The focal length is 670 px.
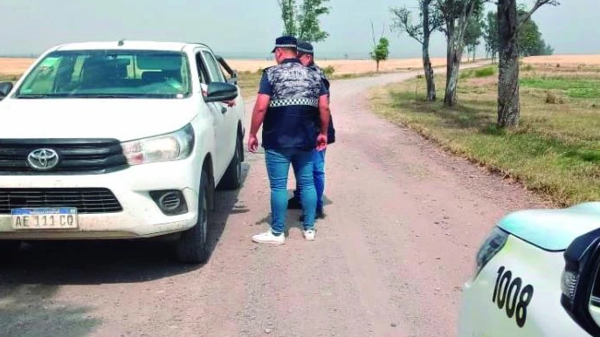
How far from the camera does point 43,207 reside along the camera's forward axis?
4.91m

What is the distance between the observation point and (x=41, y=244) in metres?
6.25

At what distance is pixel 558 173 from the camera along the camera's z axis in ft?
29.6

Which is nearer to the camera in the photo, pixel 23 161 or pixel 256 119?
pixel 23 161

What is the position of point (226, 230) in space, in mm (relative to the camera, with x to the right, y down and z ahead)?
(-723, 616, 6710)

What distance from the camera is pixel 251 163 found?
10730 millimetres

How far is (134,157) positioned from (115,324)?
1251mm

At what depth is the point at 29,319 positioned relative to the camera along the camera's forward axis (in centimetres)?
453

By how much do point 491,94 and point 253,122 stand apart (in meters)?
26.6

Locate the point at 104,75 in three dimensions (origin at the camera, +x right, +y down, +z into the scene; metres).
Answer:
(-1.88, -0.89, 6.52)

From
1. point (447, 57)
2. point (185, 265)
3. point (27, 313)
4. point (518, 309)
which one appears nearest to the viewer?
point (518, 309)

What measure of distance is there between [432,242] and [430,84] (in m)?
20.9

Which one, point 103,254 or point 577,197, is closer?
point 103,254

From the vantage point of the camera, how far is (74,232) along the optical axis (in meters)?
4.95

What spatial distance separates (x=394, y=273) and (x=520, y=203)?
2945 mm

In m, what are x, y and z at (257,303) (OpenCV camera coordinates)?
(-0.30, 0.95, 4.78)

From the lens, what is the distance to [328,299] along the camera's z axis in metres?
4.84

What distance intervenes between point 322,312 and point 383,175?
5.23 m

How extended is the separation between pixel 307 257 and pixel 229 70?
12.6 feet

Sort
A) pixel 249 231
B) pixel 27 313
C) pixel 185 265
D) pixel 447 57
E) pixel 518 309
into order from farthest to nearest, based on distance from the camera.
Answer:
pixel 447 57 → pixel 249 231 → pixel 185 265 → pixel 27 313 → pixel 518 309

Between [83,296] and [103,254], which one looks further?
[103,254]

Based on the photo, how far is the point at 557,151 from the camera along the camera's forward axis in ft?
36.5

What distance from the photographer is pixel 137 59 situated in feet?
22.0
